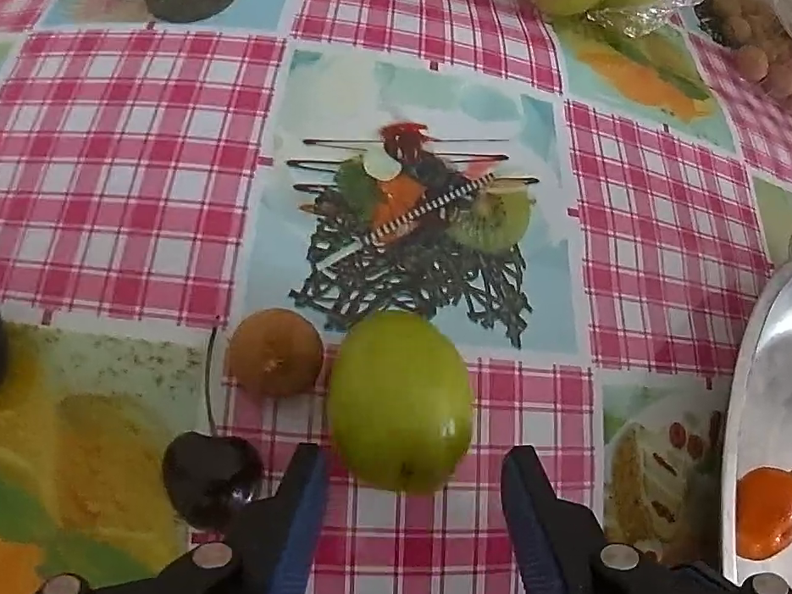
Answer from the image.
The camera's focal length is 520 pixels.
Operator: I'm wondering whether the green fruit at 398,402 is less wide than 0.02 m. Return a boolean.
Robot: False
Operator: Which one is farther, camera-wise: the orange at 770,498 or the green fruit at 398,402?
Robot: The orange.
